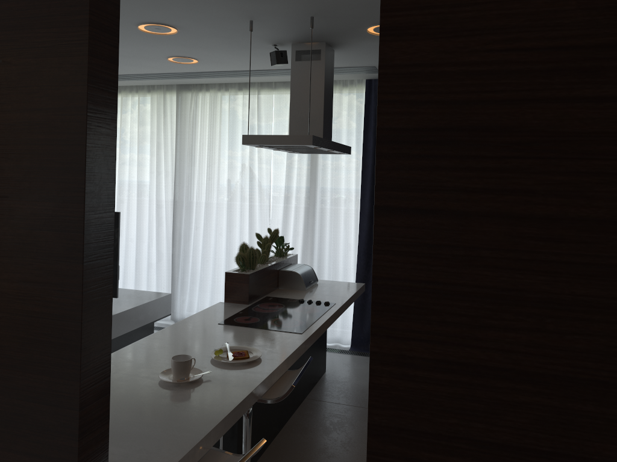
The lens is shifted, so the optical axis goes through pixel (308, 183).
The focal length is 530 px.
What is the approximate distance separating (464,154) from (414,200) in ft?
0.40

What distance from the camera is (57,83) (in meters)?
1.22

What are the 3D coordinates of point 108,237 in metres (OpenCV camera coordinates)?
(-0.48, 0.13, 1.28)

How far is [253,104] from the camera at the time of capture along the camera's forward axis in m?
5.37

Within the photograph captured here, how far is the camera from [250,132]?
5362mm

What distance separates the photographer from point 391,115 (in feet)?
3.27

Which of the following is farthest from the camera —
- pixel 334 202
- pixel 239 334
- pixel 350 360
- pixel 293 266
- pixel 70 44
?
pixel 334 202

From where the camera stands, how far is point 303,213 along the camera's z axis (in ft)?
17.4

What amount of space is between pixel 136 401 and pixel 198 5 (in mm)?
2054

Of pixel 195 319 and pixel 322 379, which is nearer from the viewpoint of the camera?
pixel 195 319

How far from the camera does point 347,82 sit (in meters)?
5.15

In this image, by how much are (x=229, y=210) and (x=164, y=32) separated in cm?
231

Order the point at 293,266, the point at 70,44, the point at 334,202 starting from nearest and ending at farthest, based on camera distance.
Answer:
the point at 70,44 → the point at 293,266 → the point at 334,202

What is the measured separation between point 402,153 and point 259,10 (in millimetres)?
2273

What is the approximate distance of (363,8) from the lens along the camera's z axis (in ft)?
9.62

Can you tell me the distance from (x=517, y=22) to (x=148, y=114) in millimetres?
5365

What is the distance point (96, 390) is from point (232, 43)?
9.63 feet

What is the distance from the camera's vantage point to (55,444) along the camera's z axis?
4.00 ft

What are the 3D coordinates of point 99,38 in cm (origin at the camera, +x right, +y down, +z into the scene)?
(-48, -33, 123)

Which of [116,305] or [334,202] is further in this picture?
[334,202]

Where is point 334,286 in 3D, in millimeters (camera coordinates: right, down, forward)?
(207, 813, 4194)

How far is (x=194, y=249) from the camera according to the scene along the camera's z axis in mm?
5585

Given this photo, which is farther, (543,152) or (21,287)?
(21,287)
